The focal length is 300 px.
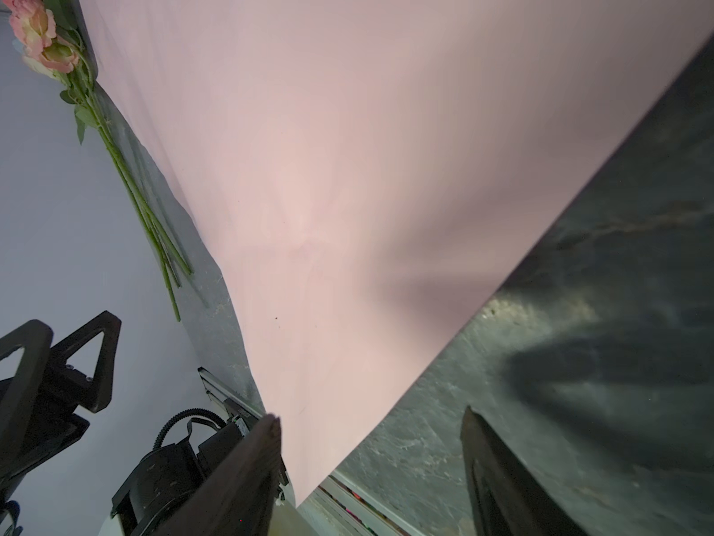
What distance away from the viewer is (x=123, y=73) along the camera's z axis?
0.324m

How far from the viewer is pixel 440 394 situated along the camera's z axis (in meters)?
0.124

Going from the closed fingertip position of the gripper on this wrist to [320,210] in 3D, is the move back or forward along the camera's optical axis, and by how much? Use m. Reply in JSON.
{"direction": "forward", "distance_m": 0.028}

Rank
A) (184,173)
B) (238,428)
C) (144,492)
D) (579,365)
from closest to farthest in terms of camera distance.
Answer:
(579,365) → (184,173) → (144,492) → (238,428)

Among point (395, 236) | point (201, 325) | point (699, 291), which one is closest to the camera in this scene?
point (699, 291)

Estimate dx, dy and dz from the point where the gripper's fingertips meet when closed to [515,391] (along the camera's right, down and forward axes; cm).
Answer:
(4.8, -1.0, 0.1)

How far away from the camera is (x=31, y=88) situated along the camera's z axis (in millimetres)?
569

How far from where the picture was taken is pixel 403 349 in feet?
0.427

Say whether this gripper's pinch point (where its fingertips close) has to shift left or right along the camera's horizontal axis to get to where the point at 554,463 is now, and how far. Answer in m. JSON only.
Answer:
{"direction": "right", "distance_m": 0.060}

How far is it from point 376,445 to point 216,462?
314 mm

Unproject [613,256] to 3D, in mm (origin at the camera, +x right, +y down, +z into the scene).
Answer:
(58, -3, 65)

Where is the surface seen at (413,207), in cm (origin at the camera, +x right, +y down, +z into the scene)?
(1.9, -1.9, 9.7)

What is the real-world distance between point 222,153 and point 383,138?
0.411 ft

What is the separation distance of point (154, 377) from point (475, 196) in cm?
76.1

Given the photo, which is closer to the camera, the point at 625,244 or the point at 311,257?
the point at 625,244

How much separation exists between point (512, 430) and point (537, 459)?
0.010 meters

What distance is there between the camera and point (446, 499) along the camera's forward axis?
0.480 feet

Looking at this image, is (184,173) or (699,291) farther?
(184,173)

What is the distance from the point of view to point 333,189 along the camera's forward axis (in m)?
0.114

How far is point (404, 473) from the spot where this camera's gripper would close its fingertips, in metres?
0.096

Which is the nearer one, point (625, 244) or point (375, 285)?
point (625, 244)

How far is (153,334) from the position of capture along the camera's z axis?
2.106 feet

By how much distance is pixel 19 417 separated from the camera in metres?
0.203

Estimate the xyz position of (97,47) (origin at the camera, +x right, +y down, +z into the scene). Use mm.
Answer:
(-321, -256, 380)

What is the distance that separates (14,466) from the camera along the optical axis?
0.696 ft

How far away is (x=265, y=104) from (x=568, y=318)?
0.130m

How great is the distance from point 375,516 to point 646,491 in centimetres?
19.1
